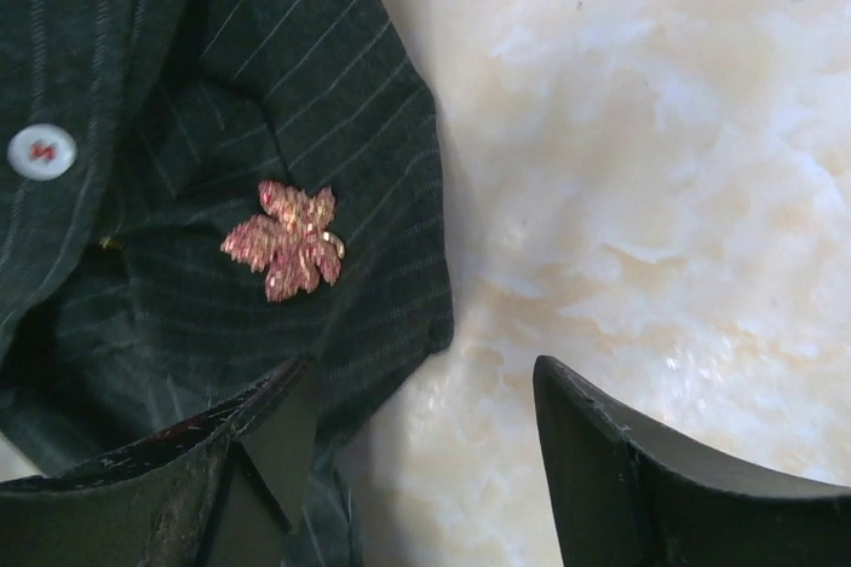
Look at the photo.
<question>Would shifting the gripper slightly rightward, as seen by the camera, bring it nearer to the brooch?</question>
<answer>no</answer>
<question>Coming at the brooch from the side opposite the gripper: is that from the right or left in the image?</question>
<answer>left</answer>
